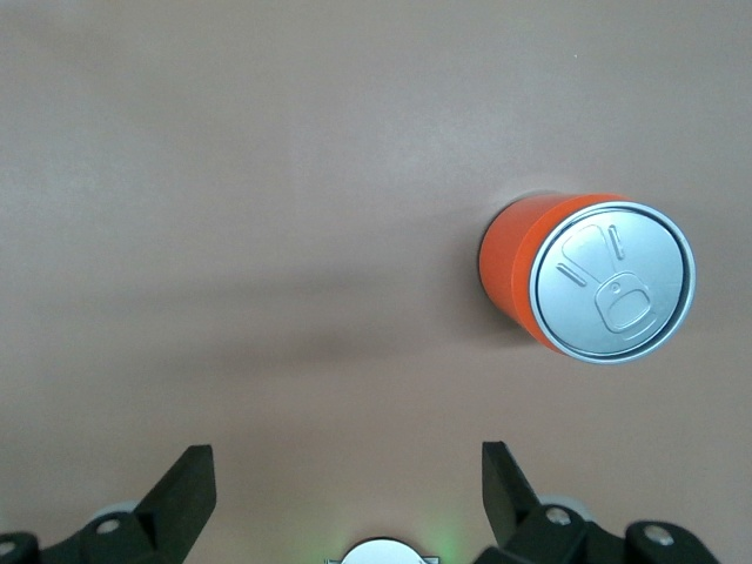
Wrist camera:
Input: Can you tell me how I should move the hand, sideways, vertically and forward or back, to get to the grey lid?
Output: Right: 24.6 cm, up: 3.3 cm and forward: 28.9 cm
